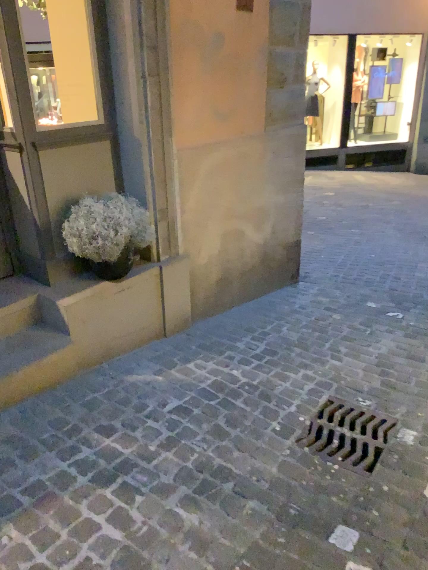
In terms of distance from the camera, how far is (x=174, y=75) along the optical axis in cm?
261

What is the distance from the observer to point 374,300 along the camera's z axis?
396 centimetres

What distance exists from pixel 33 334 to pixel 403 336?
7.94 feet

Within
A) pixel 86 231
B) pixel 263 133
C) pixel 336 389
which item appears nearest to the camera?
pixel 86 231

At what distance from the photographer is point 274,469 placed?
78.5 inches

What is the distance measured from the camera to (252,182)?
342 centimetres

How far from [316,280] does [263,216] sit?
1068 mm

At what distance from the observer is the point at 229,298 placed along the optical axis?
3555mm

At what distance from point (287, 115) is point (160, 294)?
173 cm

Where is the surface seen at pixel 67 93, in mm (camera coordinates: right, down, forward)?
(-882, -1118, 2846)

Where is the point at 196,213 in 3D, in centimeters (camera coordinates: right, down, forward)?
(-11, -42, 303)

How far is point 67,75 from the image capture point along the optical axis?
2822 millimetres

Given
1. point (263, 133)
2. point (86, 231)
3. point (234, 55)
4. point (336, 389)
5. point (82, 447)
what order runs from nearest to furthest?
point (82, 447) < point (86, 231) < point (336, 389) < point (234, 55) < point (263, 133)

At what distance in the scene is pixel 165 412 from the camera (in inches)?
90.1

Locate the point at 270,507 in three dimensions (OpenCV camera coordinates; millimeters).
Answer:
(217, 877, 1807)

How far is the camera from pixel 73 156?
2504 millimetres

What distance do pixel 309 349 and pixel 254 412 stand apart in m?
0.82

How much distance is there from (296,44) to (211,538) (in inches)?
128

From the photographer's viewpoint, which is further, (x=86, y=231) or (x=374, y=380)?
(x=374, y=380)

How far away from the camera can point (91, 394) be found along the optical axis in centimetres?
237

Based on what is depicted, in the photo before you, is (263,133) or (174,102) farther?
(263,133)

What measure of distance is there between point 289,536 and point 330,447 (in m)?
0.60

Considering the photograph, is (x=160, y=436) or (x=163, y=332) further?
(x=163, y=332)
